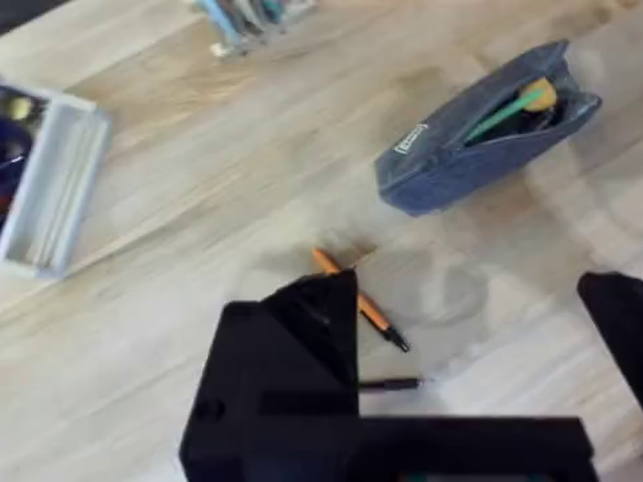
Check the length of the oblong blue-grey fabric pouch. Round it. Tell me briefly.

Somewhere around 24 centimeters.

How wide is the oblong blue-grey fabric pouch from the gripper's point of view? Round it. Tell me briefly.

Something like 9 centimeters.

From the camera, how far is the orange pen? Round it. Tell me briefly.

The depth is 51 centimeters.

